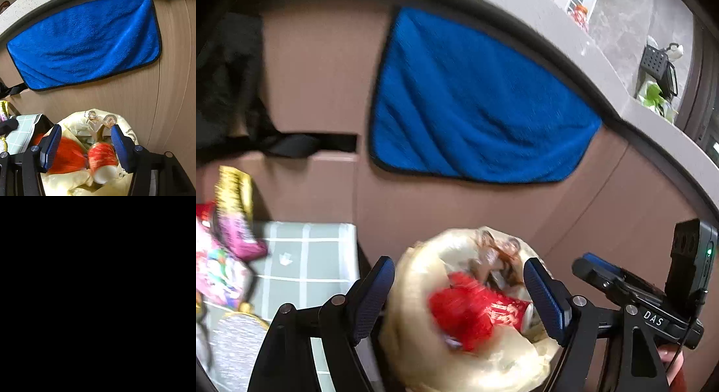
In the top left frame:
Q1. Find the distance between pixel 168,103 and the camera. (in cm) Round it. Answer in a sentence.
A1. The camera sees pixel 168,103 at a depth of 29 cm.

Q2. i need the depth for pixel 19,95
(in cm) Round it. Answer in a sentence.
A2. Pixel 19,95 lies at roughly 30 cm from the camera.

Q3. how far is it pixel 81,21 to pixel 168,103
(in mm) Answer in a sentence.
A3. Measured in 3D, the distance from pixel 81,21 to pixel 168,103 is 319 mm.

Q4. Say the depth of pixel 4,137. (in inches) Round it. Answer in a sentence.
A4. The depth of pixel 4,137 is 10 in.

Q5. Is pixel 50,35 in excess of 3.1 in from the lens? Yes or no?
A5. yes

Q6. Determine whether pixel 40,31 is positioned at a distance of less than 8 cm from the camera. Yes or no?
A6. no

